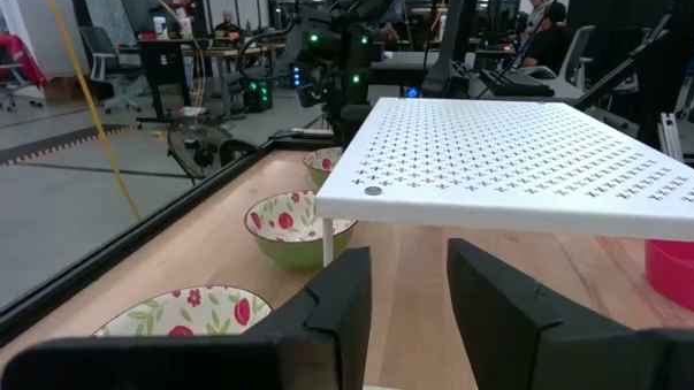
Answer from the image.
Is it false that the plain red mini bowl near x=692, y=268 sits left of the photo's centre?
yes
If x were measured rightward from the left edge, which of the plain red mini bowl near x=692, y=268 and the image centre would have the higher x, the object or the centre?
the object
